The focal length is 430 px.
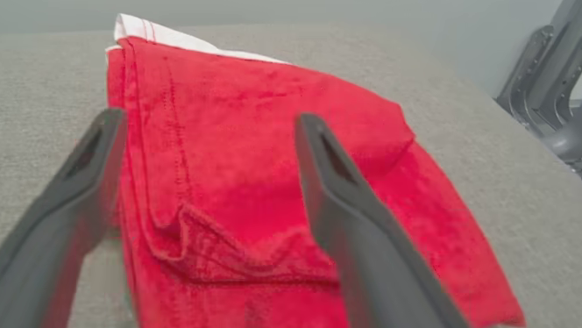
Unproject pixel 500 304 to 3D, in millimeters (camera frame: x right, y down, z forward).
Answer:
(77, 52, 183)

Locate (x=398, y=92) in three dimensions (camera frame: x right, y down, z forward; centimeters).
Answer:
(7.6, -5.3, 32.4)

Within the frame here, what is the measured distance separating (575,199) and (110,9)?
1.880ft

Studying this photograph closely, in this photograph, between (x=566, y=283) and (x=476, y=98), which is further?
(x=476, y=98)

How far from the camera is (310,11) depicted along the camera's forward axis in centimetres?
67.7

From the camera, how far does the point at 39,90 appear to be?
0.821 ft

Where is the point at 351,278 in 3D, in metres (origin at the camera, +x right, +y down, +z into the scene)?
(0.010, 0.020, 0.081)

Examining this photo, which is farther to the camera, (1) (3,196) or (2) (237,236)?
(1) (3,196)

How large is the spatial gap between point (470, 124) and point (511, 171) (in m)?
0.04

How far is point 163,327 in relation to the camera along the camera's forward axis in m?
0.14

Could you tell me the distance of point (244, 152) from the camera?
18.4 cm

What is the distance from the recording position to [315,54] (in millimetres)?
348

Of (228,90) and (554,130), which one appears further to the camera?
(554,130)

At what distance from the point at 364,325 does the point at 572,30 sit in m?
0.90

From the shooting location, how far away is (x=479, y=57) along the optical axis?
2.786 ft

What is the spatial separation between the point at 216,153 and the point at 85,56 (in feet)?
0.60

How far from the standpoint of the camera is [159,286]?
14.7cm

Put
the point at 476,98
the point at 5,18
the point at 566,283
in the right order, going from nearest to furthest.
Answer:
the point at 566,283, the point at 476,98, the point at 5,18

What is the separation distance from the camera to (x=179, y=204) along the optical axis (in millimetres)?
156

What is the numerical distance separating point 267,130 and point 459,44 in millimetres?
718

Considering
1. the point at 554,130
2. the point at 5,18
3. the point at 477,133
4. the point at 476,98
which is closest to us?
the point at 477,133

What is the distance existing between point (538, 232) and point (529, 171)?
0.05 metres

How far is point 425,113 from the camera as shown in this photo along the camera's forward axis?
312mm
